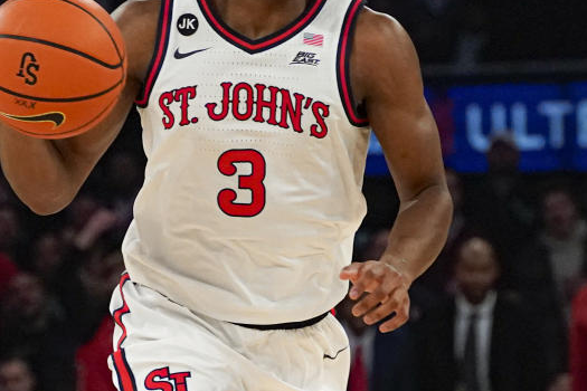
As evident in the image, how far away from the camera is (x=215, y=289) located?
26.7 ft

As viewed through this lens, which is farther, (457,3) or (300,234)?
(457,3)

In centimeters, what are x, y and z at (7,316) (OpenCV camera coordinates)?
(-161, 68, 1851)

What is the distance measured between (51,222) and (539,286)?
198 inches

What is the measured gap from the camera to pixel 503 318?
1643 centimetres

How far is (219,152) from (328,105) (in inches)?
12.5

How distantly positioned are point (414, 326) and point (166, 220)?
8.71 meters

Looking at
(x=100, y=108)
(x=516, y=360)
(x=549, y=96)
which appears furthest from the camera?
(x=549, y=96)

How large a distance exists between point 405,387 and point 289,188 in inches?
335

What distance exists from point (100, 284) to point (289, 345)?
393 inches

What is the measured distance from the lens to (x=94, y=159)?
8.70m

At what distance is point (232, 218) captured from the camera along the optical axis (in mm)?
8158

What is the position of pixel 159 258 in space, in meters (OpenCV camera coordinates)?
(-0.34, 0.16, 8.28)

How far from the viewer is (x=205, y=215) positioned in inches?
322

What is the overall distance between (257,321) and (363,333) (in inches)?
345

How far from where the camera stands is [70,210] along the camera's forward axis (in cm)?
2173

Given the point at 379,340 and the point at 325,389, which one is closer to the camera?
the point at 325,389

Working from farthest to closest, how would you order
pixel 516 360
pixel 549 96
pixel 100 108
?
pixel 549 96 → pixel 516 360 → pixel 100 108

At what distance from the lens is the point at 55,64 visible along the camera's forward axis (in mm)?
7834

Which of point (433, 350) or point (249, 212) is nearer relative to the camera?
point (249, 212)

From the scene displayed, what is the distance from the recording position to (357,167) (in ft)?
27.9

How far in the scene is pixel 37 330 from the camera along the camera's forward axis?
18.3 metres

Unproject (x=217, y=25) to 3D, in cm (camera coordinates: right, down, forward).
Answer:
(-20, -44, 851)
